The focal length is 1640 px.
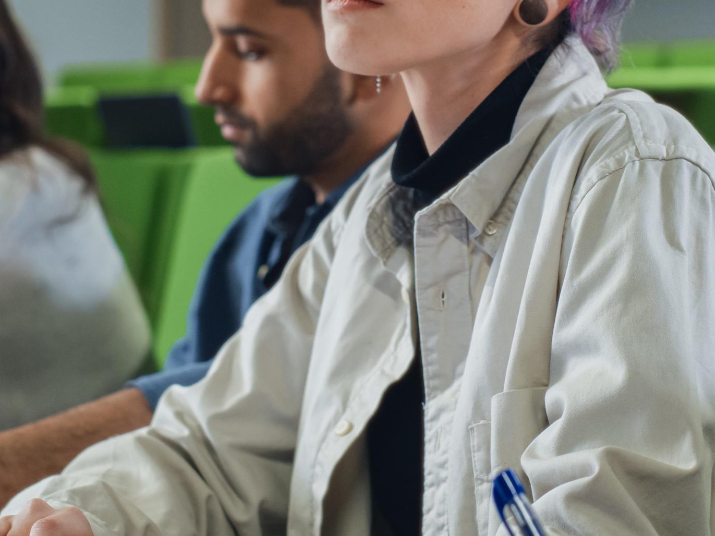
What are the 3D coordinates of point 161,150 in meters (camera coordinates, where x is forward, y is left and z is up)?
(2.47, 0.29, 0.18)

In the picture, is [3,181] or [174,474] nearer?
[174,474]

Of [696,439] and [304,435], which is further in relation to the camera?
[304,435]

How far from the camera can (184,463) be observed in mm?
1273

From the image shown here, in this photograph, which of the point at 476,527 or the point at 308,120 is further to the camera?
the point at 308,120

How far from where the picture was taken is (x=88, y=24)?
9.32 m

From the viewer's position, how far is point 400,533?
1.23 metres

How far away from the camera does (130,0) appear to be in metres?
9.45

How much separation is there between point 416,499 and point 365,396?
9cm

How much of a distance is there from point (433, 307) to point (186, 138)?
151 centimetres

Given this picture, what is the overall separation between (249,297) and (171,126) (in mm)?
905

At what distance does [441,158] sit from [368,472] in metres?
0.25

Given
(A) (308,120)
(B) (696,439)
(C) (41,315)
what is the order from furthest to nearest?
(C) (41,315) > (A) (308,120) > (B) (696,439)

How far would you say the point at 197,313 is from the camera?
6.04 ft

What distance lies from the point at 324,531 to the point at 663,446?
1.19 feet

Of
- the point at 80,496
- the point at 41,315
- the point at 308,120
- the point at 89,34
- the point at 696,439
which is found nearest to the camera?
the point at 696,439

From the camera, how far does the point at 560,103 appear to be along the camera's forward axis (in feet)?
3.74

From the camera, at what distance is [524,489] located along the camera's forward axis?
2.97 feet

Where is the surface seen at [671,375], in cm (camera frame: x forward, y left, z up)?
(93, -18, -6)

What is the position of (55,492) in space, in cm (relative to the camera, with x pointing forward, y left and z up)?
(120, 22, -16)

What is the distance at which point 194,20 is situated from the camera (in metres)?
9.48

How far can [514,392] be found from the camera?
3.35ft

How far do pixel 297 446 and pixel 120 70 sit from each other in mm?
5266
